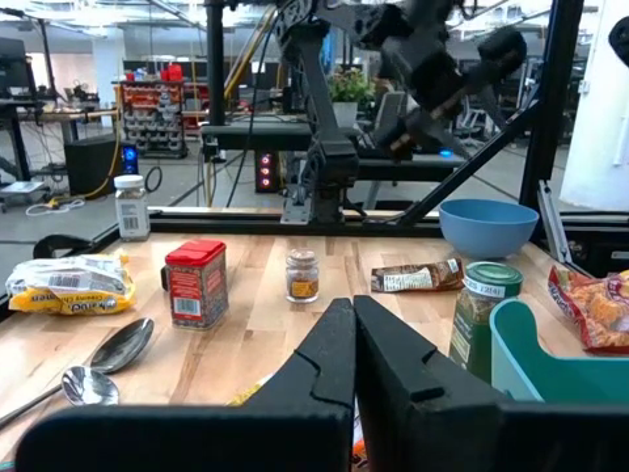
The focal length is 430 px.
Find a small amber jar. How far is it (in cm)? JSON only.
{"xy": [302, 262], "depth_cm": 51.0}
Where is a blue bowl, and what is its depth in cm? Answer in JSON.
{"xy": [485, 224], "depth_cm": 61.8}
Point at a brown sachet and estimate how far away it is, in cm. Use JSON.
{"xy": [418, 277], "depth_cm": 56.3}
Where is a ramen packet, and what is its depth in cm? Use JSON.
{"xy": [68, 286], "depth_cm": 47.0}
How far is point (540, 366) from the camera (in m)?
0.287
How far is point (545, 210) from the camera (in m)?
0.699
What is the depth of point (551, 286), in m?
0.513
